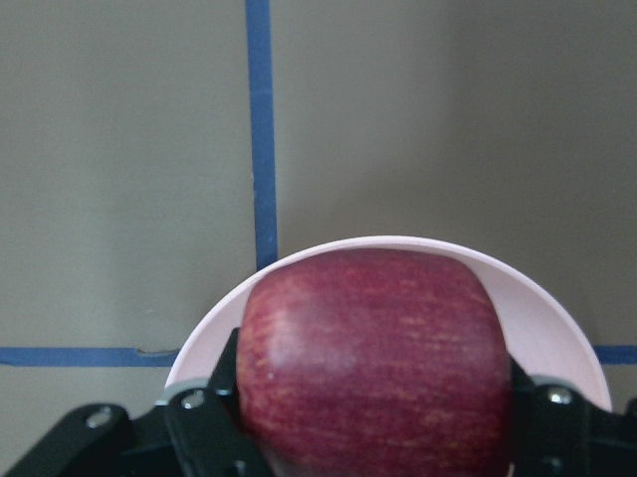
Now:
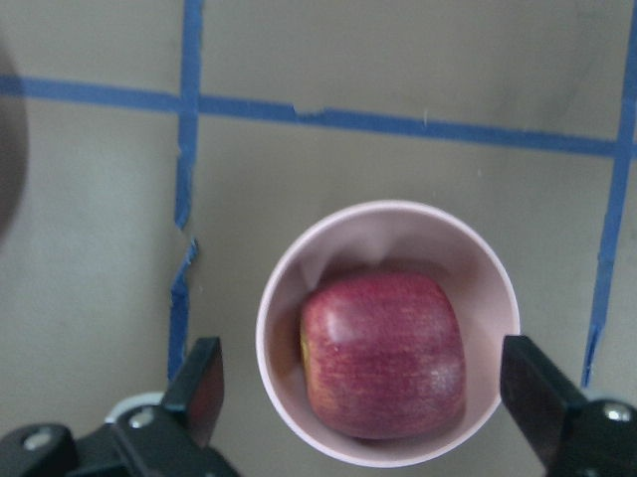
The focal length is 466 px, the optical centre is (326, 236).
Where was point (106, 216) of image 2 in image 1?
out of view
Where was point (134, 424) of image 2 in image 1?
on the gripper
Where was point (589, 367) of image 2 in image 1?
out of view
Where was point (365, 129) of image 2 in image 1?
out of view
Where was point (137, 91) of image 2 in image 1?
out of view
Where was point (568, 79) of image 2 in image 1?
out of view
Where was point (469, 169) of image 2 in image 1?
out of view
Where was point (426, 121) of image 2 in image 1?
out of view
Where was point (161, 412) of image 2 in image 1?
on the gripper
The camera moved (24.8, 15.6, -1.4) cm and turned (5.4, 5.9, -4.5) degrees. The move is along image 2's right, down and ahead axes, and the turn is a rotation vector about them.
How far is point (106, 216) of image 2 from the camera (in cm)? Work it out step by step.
Match in image 1: out of view, so can't triangulate
Depth ~ 24.6 cm
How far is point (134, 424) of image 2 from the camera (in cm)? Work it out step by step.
Match in image 1: it moves with the camera, so can't triangulate
Depth ~ 9.7 cm
